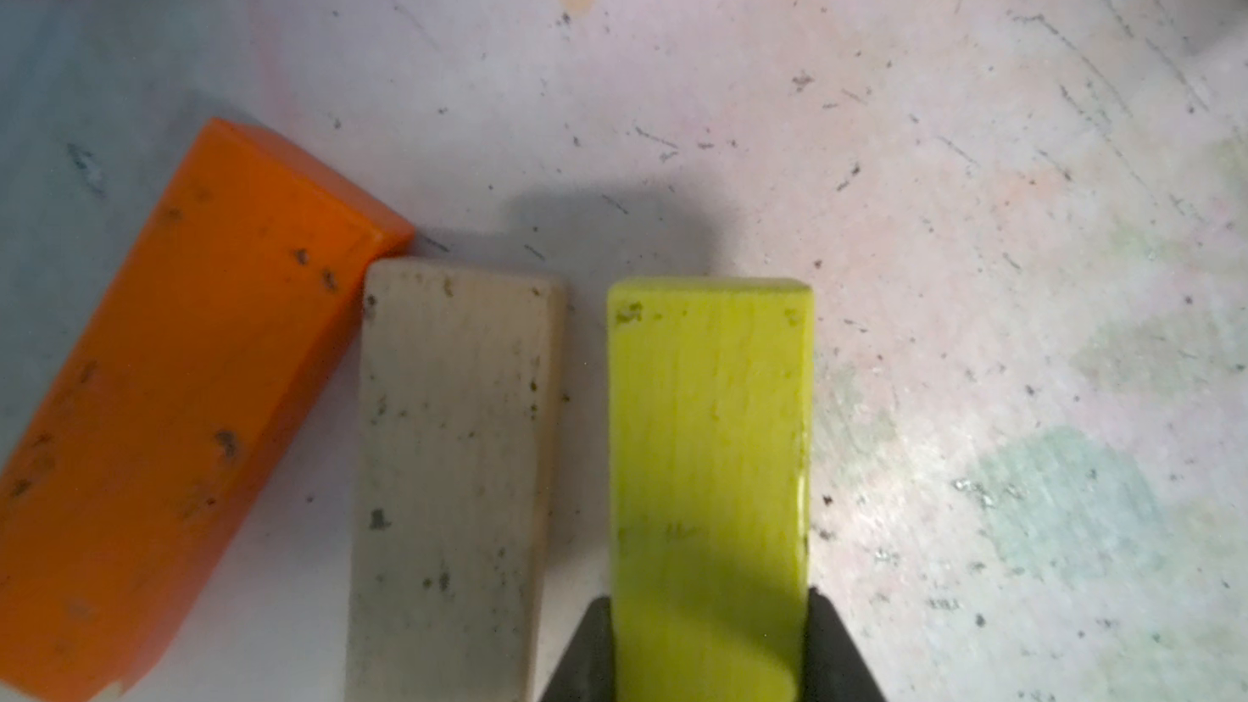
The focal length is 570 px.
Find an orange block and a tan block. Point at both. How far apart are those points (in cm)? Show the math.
Orange block: at (159, 409), depth ≈ 8.4 cm
Tan block: at (448, 486), depth ≈ 8.9 cm
Offset in the image plane ≈ 4.2 cm
Depth offset = 8.9 − 8.4 = 0.5 cm
Straight-line distance = √(offset in the image plane² + depth offset²) = √(4.2² + 0.5²) = 4.2 cm
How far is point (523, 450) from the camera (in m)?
0.090
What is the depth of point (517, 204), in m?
0.099
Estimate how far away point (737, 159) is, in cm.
10.2
